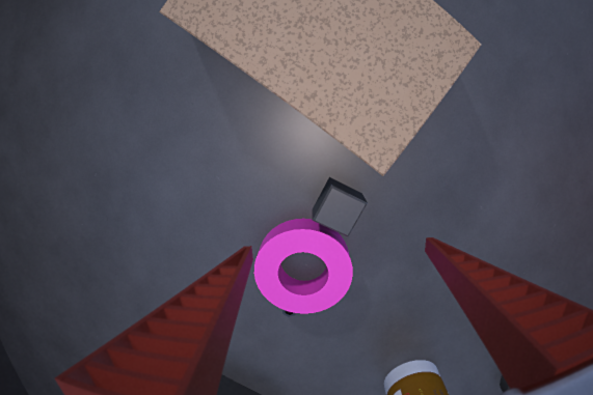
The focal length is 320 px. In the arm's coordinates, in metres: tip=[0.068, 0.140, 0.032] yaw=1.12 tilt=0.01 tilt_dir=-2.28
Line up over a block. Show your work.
Block: at (339, 206)
Spot straight below the gripper: (330, 200)
Gap right in the picture ≈ 0.004 m
Gap up in the picture ≈ -0.005 m
Picture right, in the arm's axes = (cos(yaw), sin(yaw)) = (cos(1.12), sin(1.12)) = (0.436, 0.900)
Picture up, in the arm's axes = (-sin(yaw), cos(yaw)) = (-0.900, 0.436)
Move = gap right * picture right + gap up * picture up = 0.004 * (0.436, 0.900) + (-0.005) * (-0.900, 0.436) = (0.006, 0.001) m
New position = tip + move = (0.068, 0.140) + (0.006, 0.001) = (0.074, 0.141) m
Length of the move = sqrt(0.006^2 + 0.001^2) = 0.006 m
Already lined up (within 0.02 m)? 0.006 < 0.02, so yes
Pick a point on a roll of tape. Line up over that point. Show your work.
Roll of tape: at (298, 289)
Spot straight below the gripper: (330, 200)
Gap right in the picture ≈ -0.021 m
Gap up in the picture ≈ -0.066 m
Picture right, in the arm's axes = (cos(yaw), sin(yaw)) = (cos(1.12), sin(1.12)) = (0.436, 0.900)
Picture up, in the arm's axes = (-sin(yaw), cos(yaw)) = (-0.900, 0.436)
Move = gap right * picture right + gap up * picture up = -0.021 * (0.436, 0.900) + (-0.066) * (-0.900, 0.436) = (0.050, -0.048) m
New position = tip + move = (0.068, 0.140) + (0.050, -0.048) = (0.118, 0.092) m
Length of the move = sqrt(0.050^2 + (-0.048)^2) = 0.069 m
Already lined up (within 0.02 m)? 0.069 >= 0.02, so no
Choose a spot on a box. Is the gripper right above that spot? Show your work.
Box: at (325, 31)
Spot straight below the gripper: (330, 200)
Gap right in the picture ≈ -0.002 m
Gap up in the picture ≈ 0.088 m
Picture right, in the arm's axes = (cos(yaw), sin(yaw)) = (cos(1.12), sin(1.12)) = (0.436, 0.900)
Picture up, in the arm's axes = (-sin(yaw), cos(yaw)) = (-0.900, 0.436)
Move = gap right * picture right + gap up * picture up = -0.002 * (0.436, 0.900) + 0.088 * (-0.900, 0.436) = (-0.080, 0.037) m
New position = tip + move = (0.068, 0.140) + (-0.080, 0.037) = (-0.012, 0.177) m
Length of the move = sqrt((-0.080)^2 + 0.037^2) = 0.088 m
Lined up (within 0.02 m)? 0.088 >= 0.02, so no
